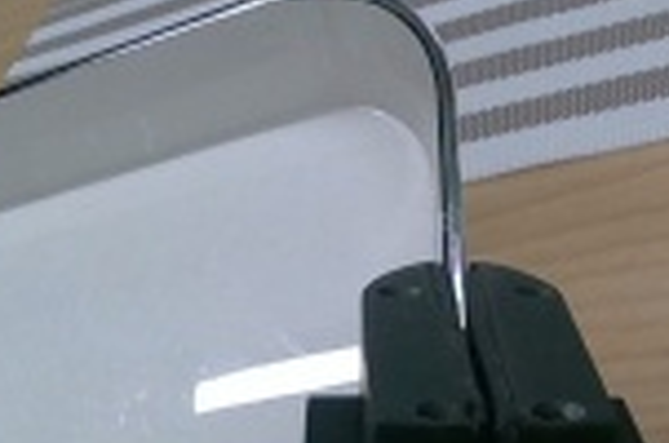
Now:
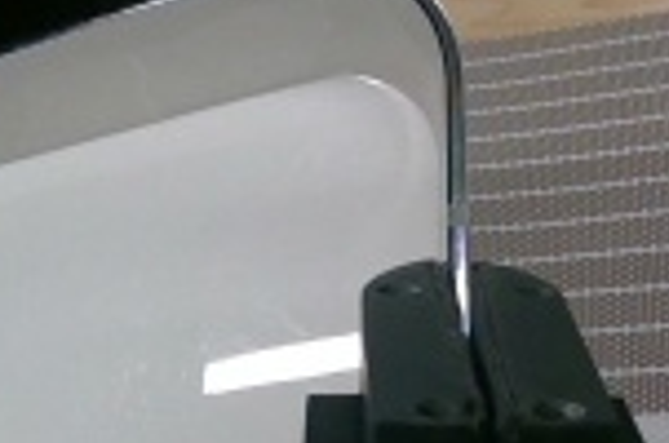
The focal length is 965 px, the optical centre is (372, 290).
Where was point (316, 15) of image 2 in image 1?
moved
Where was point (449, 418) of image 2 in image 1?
on the gripper
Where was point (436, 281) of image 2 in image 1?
on the gripper
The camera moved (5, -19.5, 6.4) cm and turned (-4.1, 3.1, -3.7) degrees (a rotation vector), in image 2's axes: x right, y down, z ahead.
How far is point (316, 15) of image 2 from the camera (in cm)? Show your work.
Same point in image 1: it moved, so can't triangulate
Depth by eye ≈ 16.4 cm
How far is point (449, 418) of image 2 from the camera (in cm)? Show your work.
Same point in image 1: it moves with the camera, so can't triangulate
Depth by eye ≈ 7.8 cm
